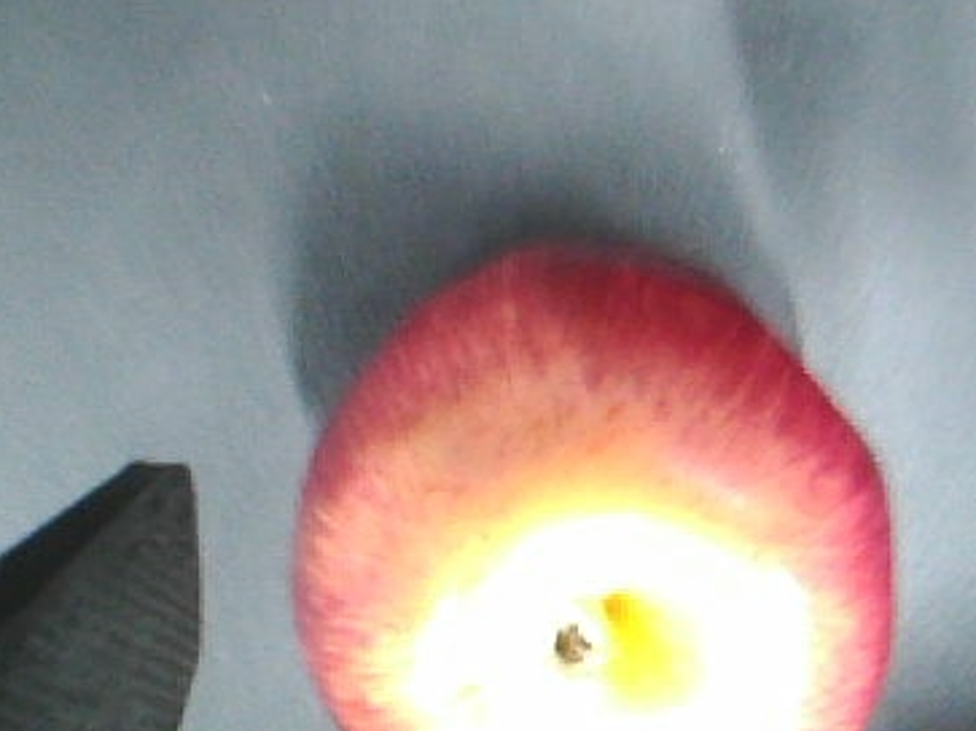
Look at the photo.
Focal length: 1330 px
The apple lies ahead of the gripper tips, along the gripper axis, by 0.7 inches.
